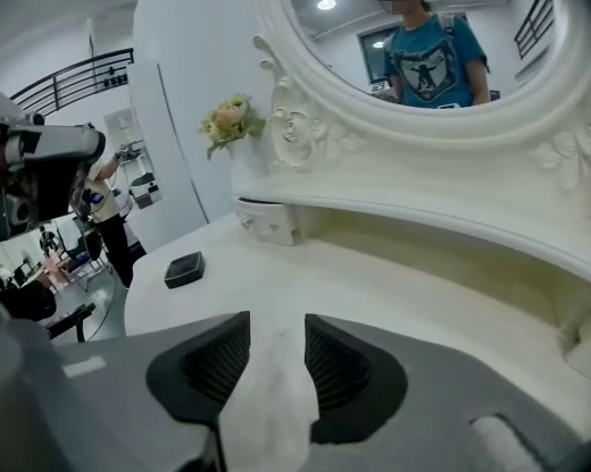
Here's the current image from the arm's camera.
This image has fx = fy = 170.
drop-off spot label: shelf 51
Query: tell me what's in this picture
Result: a gripper is reaching over a white vanity table with an ornate mirror, a small black case and some flowers, with people in the room behind and in the reflection.
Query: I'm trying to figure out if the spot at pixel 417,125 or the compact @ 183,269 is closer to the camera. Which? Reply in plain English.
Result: Closer: the spot at pixel 417,125
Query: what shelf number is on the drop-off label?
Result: it's shelf 51.
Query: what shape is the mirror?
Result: rounded, like an oval
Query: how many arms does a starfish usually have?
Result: five
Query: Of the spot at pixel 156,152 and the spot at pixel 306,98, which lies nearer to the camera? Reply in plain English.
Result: The nearer one is the spot at pixel 306,98.
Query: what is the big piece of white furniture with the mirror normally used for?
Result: doing makeup and getting ready
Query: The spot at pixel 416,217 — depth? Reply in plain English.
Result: Estimated at 145 millimetres.
